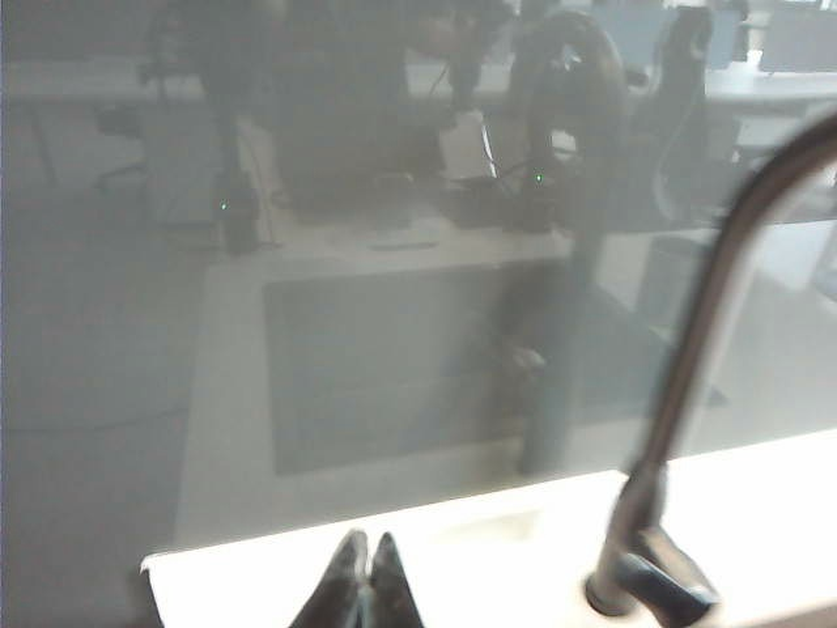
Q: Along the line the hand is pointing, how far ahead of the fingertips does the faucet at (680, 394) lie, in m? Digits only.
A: 0.208
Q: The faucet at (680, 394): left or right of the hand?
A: right
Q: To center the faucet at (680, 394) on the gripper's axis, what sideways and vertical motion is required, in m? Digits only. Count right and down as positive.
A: (0.148, 0.122)
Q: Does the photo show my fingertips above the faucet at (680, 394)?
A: no
